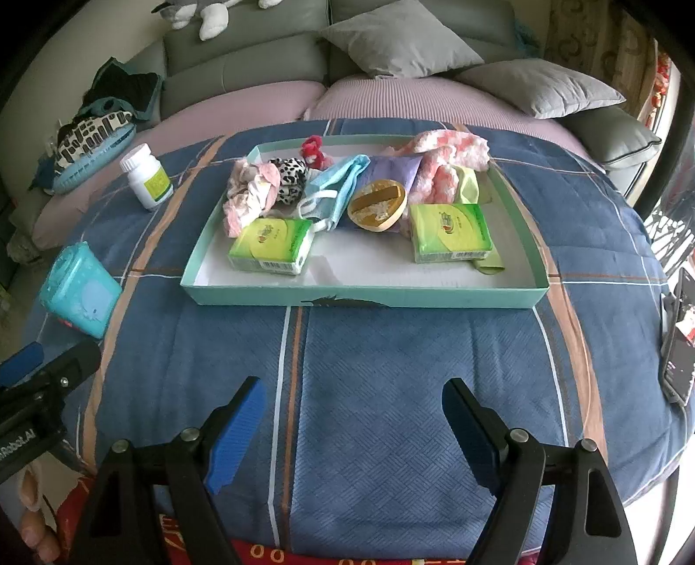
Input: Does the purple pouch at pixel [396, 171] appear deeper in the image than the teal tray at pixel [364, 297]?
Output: Yes.
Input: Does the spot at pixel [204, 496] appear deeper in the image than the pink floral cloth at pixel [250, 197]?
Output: No.
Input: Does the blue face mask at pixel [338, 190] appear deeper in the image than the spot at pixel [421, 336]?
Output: Yes.
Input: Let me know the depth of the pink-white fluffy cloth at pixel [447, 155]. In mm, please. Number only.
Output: 218
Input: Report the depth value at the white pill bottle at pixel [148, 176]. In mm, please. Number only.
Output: 279
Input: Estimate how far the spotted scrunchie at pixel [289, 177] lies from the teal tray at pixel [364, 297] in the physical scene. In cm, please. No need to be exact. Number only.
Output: 14
